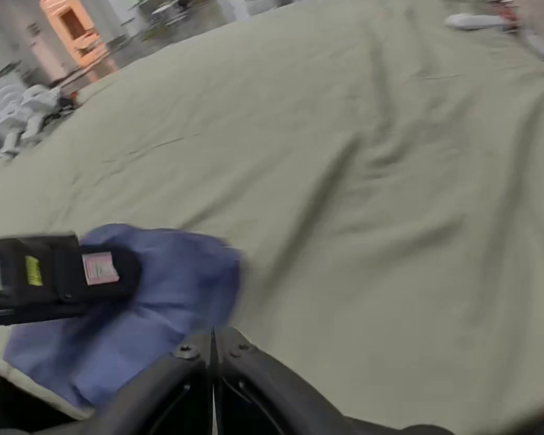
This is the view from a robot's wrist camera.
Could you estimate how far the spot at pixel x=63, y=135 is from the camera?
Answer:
Approx. 680mm
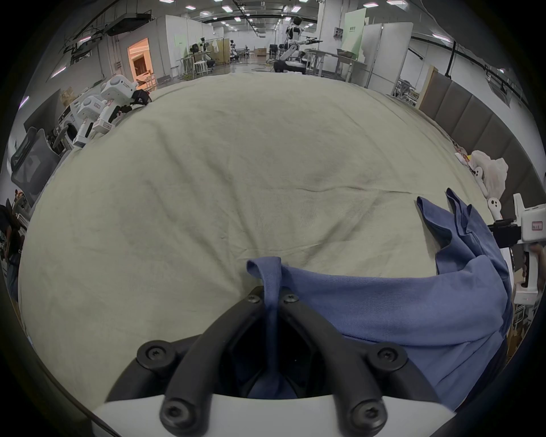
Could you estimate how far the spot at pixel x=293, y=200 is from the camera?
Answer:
Approx. 132mm
